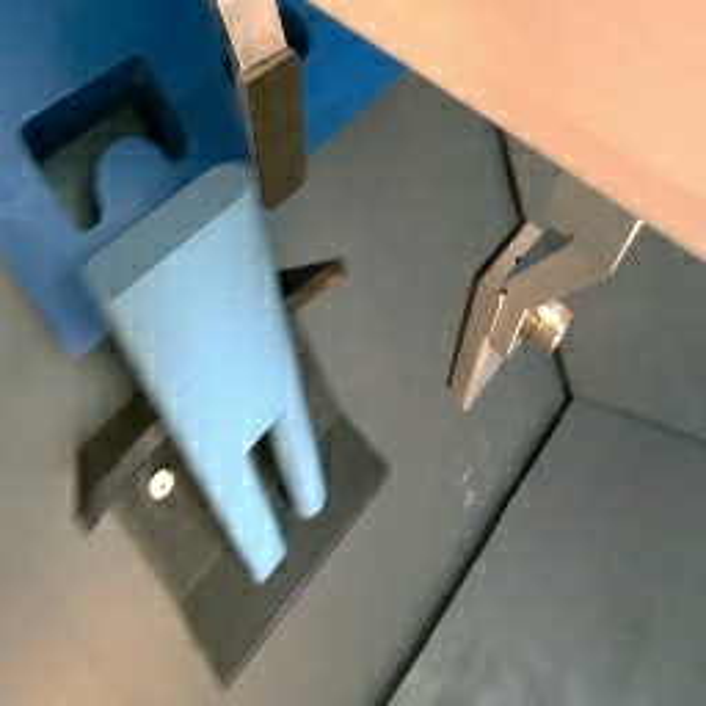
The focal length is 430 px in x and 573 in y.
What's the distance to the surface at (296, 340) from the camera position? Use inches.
about 10 in

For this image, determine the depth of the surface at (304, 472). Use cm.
about 21 cm

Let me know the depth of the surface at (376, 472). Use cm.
about 25 cm

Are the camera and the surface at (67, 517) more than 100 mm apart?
yep

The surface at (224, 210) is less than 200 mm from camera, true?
yep

